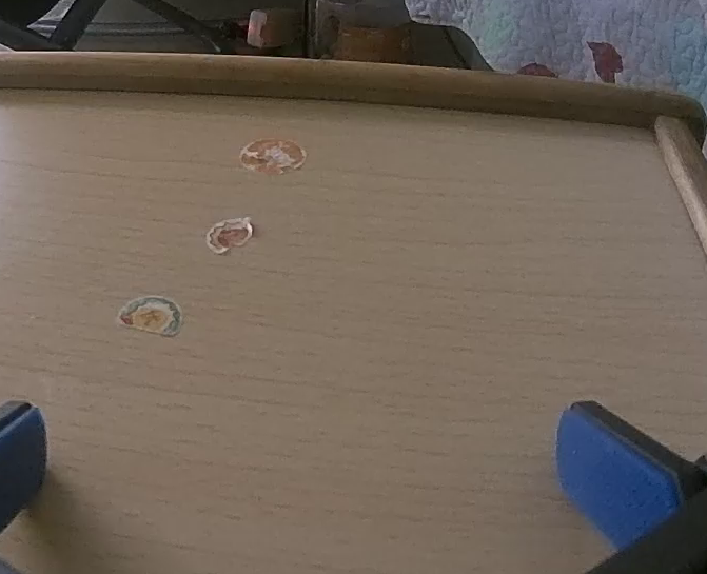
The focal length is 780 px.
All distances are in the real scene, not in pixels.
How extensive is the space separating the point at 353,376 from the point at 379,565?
0.156 feet

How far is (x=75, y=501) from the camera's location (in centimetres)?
14.7

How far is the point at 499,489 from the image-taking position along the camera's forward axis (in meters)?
0.155

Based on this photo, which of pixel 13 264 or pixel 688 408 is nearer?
pixel 688 408

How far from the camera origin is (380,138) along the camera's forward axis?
250 mm

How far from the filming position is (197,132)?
248 millimetres

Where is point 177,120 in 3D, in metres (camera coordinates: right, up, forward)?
(-0.058, 0.055, 0.252)

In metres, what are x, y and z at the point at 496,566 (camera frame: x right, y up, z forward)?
(0.028, -0.053, 0.142)

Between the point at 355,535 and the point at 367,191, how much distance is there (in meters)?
0.111

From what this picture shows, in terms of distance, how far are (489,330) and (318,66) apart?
12.6 centimetres

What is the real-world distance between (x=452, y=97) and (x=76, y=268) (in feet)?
0.458

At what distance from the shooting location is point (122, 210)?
21.6cm

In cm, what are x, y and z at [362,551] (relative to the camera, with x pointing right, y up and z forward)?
(0.2, -5.0, 14.4)

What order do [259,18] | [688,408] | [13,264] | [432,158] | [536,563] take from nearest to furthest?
[536,563] < [688,408] < [13,264] < [432,158] < [259,18]

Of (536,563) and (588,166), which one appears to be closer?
(536,563)

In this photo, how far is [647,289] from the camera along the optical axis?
0.659 ft

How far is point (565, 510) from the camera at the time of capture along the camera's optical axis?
151mm

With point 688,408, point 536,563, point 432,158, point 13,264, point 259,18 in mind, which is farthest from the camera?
point 259,18

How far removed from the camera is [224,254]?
20.4 centimetres

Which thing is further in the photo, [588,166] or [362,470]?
[588,166]

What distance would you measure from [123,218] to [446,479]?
0.117 metres

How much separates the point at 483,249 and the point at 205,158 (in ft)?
0.295

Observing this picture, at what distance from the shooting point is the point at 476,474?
157 millimetres
